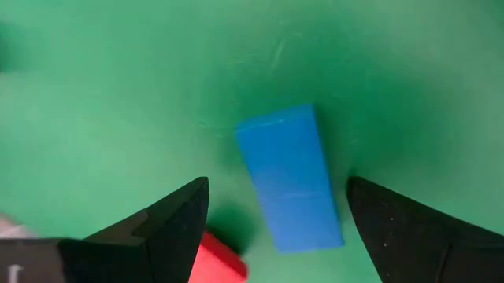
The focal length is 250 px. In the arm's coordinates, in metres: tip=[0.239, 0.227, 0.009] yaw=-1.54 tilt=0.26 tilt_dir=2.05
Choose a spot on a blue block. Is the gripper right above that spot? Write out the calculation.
Blue block: pixel (290, 181)
Spot straight below the gripper: (276, 185)
Gap right in the picture ≈ 0.005 m
Gap up in the picture ≈ 0.005 m
Picture right, in the arm's axes = (cos(yaw), sin(yaw)) = (cos(-1.54), sin(-1.54)) = (0.031, -1.000)
Picture up, in the arm's axes = (-sin(yaw), cos(yaw)) = (1.000, 0.031)
Move = gap right × picture right + gap up × picture up = 0.005 × (0.031, -1.000) + 0.005 × (1.000, 0.031) = (0.005, -0.005) m
Target = tip + move = (0.239, 0.227) + (0.005, -0.005) = (0.244, 0.222) m
Distance to move = √(0.005² + (-0.005)²) = 0.007 m
Lined up (within 0.02 m)? 0.007 < 0.02, so yes
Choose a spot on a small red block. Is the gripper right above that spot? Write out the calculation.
Small red block: pixel (216, 263)
Spot straight below the gripper: (276, 185)
Gap right in the picture ≈ -0.029 m
Gap up in the picture ≈ -0.050 m
Picture right, in the arm's axes = (cos(yaw), sin(yaw)) = (cos(-1.54), sin(-1.54)) = (0.031, -1.000)
Picture up, in the arm's axes = (-sin(yaw), cos(yaw)) = (1.000, 0.031)
Move = gap right × picture right + gap up × picture up = -0.029 × (0.031, -1.000) + (-0.050) × (1.000, 0.031) = (-0.051, 0.027) m
Target = tip + move = (0.239, 0.227) + (-0.051, 0.027) = (0.188, 0.254) m
Distance to move = √((-0.051)² + 0.027²) = 0.058 m
Lined up (within 0.02 m)? 0.058 ≥ 0.02, so no
